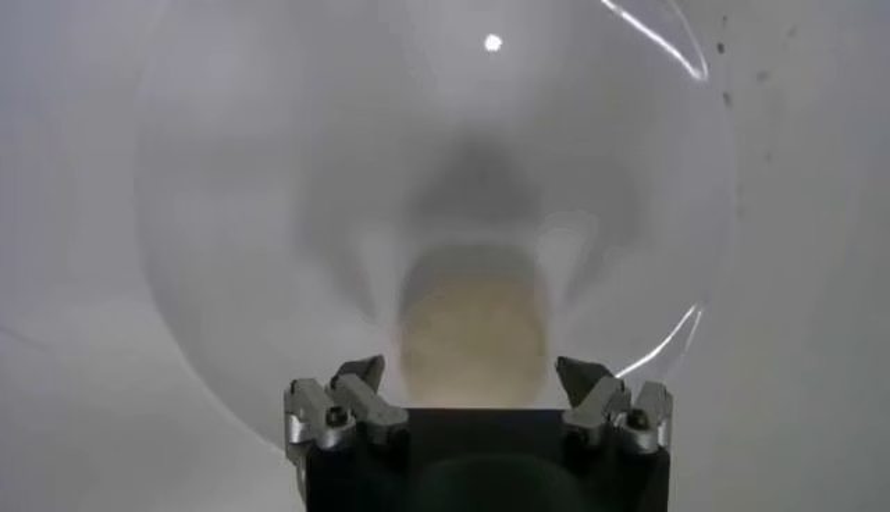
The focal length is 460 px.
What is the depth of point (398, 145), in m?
0.237
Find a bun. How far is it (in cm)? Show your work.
Location: (473, 338)
Endpoints: (402, 342), (544, 342)
Span in the image = 544 - 402 = 142 px
Real span ≈ 7.8 cm
Distance from the camera = focal length · real span / span in the image = 460 · 7.8 / 142 = 25.3 cm
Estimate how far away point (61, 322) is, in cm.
23.4
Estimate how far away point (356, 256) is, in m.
0.243
